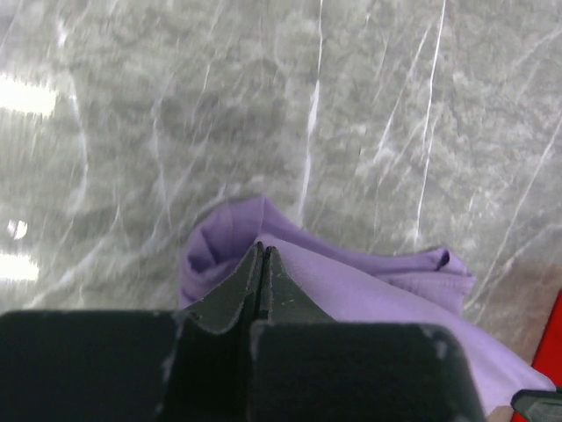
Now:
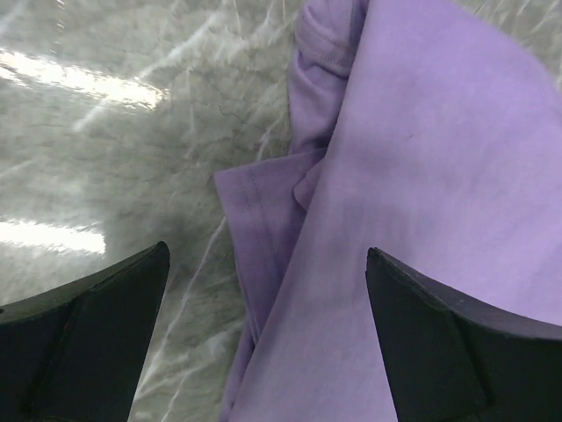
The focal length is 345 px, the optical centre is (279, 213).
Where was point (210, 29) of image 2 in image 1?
[100, 251]
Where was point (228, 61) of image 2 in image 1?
[120, 274]
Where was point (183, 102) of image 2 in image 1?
hidden
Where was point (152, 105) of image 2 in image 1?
hidden
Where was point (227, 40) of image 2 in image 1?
[117, 257]
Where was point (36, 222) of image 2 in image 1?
out of view
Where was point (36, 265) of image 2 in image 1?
out of view
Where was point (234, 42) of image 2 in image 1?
[123, 258]
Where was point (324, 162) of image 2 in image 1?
hidden
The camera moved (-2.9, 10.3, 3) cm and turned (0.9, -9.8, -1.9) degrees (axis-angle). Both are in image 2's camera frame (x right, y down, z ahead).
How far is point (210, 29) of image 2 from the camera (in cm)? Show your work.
Match in image 1: (100, 251)
Lens distortion: small
With the camera's turn undone = (100, 251) rotated by (-0.9, 9.8, 1.9) degrees = (168, 249)
Shift in y = 249 - 29 = 220 px
Pixels from centre = 249 - 213 = 36 px
Depth = (focal length × move down - pixels from centre × move ahead) / shift = (345 × 10.3 - 36 × 3) / 220 = (3553.5 - 108) / 220 = 3445.5 / 220 = 15.7 cm
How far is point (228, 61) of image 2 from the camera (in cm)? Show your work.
Match in image 1: (120, 274)
Lens distortion: small
With the camera's turn undone = (120, 274) rotated by (-0.9, 9.8, 1.9) degrees = (185, 272)
Shift in y = 272 - 61 = 211 px
Pixels from centre = 272 - 213 = 59 px
Depth = (focal length × move down - pixels from centre × move ahead) / shift = (345 × 10.3 - 59 × 3) / 211 = (3553.5 - 177) / 211 = 3376.5 / 211 = 16.0 cm
